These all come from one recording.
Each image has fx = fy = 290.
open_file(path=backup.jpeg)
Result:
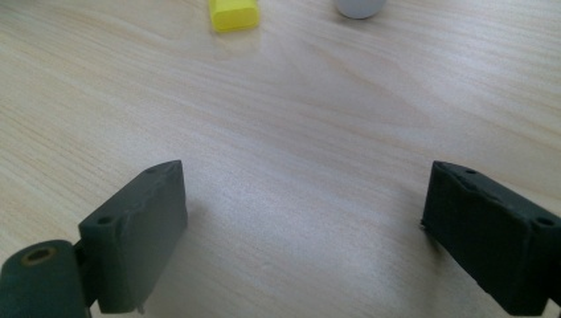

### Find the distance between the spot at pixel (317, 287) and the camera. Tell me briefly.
Maybe 91 millimeters.

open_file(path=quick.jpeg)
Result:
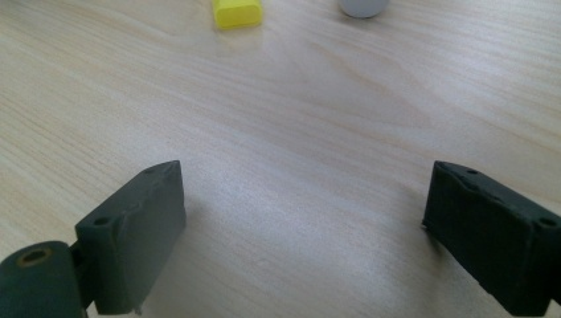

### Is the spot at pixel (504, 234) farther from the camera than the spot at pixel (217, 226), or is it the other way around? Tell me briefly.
Probably the spot at pixel (217, 226).

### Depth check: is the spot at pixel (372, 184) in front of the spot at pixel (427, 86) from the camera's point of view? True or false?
True

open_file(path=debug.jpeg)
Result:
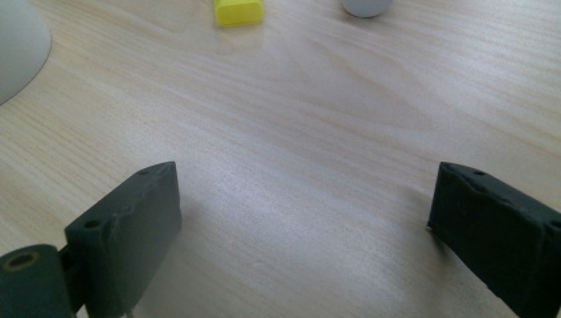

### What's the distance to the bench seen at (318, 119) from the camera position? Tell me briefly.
Around 119 millimeters.

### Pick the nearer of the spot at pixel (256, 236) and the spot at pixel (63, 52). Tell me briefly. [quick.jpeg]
Should be the spot at pixel (256, 236).

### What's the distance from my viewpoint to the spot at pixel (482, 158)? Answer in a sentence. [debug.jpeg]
I'd estimate 111 millimeters.

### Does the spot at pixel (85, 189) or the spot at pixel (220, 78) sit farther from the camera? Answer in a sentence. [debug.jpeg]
The spot at pixel (220, 78) is the farther one.

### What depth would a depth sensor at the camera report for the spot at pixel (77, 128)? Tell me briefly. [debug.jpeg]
Roughly 118 millimeters.

